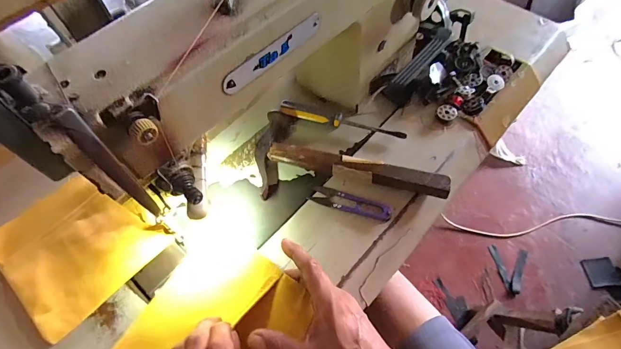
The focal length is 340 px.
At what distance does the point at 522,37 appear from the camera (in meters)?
0.526

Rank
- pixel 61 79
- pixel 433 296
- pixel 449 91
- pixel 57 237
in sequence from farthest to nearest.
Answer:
pixel 433 296 → pixel 449 91 → pixel 57 237 → pixel 61 79

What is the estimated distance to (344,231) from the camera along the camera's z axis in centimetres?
38.6

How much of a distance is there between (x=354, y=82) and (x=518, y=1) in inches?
42.23

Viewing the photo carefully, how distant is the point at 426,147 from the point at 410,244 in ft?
0.423

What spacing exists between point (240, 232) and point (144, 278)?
114mm

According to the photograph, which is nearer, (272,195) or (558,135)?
(272,195)

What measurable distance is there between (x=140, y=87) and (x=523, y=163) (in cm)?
142.6

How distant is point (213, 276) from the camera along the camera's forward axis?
1.199ft

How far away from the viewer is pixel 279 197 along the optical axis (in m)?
0.417

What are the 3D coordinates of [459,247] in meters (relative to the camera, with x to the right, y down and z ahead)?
(0.507, 0.250, 1.153)

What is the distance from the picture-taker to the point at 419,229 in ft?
1.333

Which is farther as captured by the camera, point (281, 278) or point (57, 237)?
point (57, 237)

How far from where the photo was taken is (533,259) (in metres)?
1.140

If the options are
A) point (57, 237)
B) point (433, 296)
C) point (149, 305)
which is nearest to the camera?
point (149, 305)

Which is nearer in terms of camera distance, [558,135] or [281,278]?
[281,278]

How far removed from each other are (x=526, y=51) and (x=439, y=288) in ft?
2.677

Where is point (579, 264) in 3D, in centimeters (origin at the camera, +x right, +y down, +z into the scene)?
(90.1, 30.1, 112.7)

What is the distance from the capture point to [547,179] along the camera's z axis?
1.246 m

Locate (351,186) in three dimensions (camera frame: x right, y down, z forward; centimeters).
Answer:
(5.1, 1.5, 41.8)

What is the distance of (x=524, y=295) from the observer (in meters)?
1.076

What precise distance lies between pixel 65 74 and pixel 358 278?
0.314 metres

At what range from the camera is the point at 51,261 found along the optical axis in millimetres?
381
